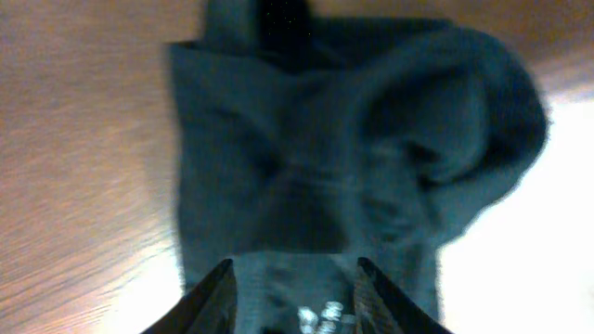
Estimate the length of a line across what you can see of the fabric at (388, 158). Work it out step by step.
Physical span ≈ 19.4 cm
Opposite edges: (181, 170), (539, 150)
Span in pixels = √((539 − 181)² + (170 − 150)²) = 359 px
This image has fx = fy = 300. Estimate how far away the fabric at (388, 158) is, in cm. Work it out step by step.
Distance from the camera = focal length × physical span / span in pixels = 300 × 19.4 / 359 = 16.2 cm
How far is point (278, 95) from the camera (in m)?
0.163
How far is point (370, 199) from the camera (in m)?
0.158
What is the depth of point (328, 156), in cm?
15.5
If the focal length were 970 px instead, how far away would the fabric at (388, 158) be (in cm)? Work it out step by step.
Distance from the camera = focal length × physical span / span in pixels = 970 × 19.4 / 359 = 52.4 cm
